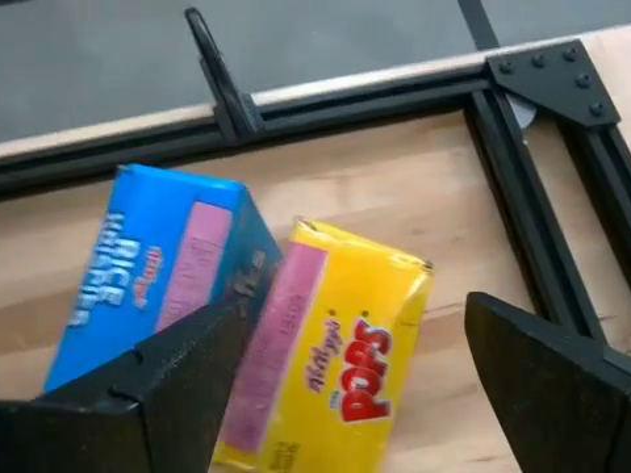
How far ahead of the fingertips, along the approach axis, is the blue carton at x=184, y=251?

15 millimetres.

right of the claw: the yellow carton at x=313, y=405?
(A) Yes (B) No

(B)

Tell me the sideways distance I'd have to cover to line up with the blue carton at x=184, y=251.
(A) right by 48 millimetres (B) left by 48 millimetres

(B)

